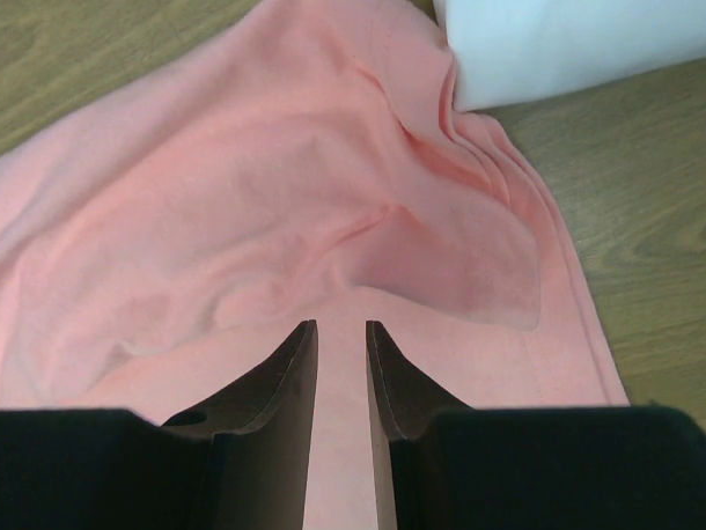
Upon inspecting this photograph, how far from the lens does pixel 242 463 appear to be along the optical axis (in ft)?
0.20

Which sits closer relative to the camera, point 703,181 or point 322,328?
point 703,181

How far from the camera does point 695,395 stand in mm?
190

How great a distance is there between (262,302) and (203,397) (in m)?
0.07

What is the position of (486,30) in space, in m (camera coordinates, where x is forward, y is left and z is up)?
(0.125, -0.037, 0.065)

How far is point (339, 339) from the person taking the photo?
0.21m

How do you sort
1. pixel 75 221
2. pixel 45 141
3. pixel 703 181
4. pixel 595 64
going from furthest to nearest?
pixel 75 221 → pixel 45 141 → pixel 703 181 → pixel 595 64

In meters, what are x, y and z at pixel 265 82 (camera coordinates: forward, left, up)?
(0.161, 0.031, 0.064)

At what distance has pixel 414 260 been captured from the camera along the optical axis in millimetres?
181

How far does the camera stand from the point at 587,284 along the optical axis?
0.585 feet

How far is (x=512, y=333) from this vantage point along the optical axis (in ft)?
0.63

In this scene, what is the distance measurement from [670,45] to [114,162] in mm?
190

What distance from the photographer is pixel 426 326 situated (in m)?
0.20

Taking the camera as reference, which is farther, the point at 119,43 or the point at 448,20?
the point at 119,43

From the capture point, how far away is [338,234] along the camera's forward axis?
182mm

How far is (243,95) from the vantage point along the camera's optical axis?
164 millimetres

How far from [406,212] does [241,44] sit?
82 millimetres

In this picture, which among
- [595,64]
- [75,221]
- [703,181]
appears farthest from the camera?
[75,221]

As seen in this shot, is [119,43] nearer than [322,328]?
Yes

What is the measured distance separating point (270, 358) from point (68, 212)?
140mm

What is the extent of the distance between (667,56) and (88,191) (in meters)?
0.21

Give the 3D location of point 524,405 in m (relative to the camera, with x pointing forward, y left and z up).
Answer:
(0.207, -0.079, -0.065)

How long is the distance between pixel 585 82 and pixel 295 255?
0.12 meters
